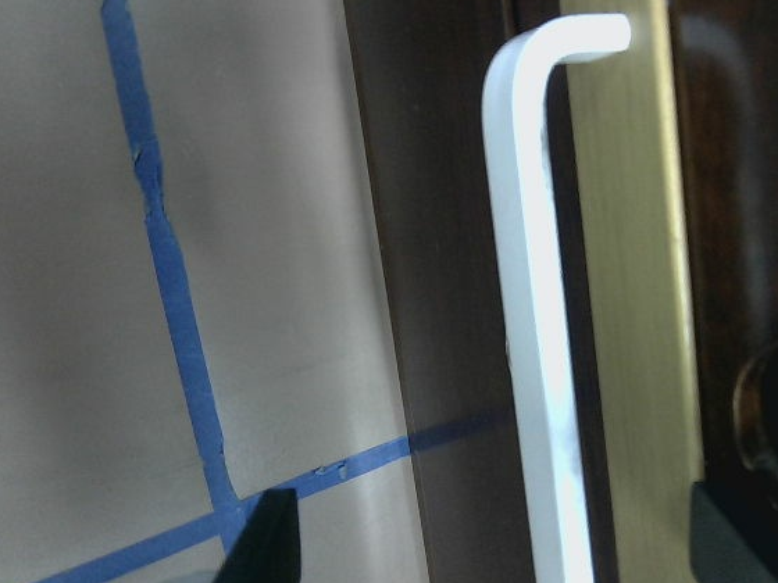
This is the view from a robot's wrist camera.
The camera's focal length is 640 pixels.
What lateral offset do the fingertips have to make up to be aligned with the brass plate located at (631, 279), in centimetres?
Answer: Maybe 3.0 cm to the right.
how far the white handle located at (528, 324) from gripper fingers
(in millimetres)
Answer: The white handle located at (528, 324) is 54 mm away.
